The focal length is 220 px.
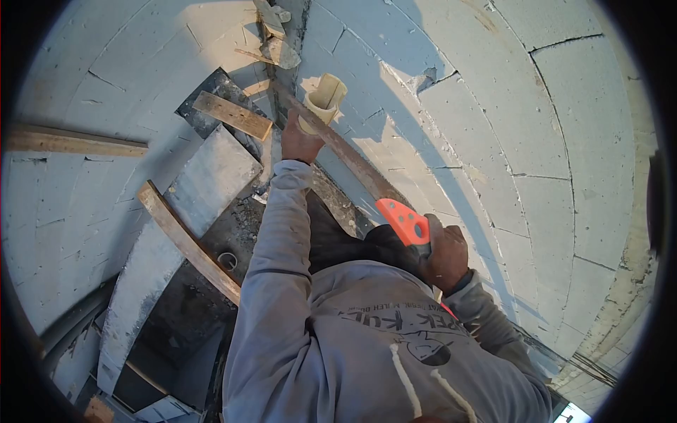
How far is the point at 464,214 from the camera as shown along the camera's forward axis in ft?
2.785

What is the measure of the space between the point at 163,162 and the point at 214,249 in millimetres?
1987

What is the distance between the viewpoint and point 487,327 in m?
0.255

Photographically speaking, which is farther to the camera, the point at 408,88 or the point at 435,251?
the point at 408,88

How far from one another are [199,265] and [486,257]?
1.460m

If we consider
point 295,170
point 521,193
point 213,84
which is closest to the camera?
point 295,170

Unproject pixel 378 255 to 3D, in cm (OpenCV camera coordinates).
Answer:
(12.1, 13.1, 55.8)

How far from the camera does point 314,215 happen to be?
618mm

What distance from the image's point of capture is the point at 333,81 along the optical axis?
33.8 centimetres

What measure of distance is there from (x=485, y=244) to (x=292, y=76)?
55.07 inches

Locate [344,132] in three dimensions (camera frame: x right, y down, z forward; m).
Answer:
(0.072, -0.436, 1.242)

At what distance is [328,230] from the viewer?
0.590 meters

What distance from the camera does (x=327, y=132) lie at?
340 mm

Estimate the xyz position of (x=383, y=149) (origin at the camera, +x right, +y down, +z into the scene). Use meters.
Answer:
(0.256, -0.287, 1.049)

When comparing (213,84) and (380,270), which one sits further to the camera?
(213,84)

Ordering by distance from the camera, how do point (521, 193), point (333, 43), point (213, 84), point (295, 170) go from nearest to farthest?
point (295, 170) → point (521, 193) → point (333, 43) → point (213, 84)

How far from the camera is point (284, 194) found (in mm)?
361

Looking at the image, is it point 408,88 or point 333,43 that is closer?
point 408,88

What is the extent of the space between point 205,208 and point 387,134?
90.0 cm

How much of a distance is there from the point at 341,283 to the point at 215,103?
960 mm

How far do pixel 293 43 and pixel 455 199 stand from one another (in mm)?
996

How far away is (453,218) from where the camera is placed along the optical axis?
97.4 cm

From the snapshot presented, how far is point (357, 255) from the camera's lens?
21.04 inches
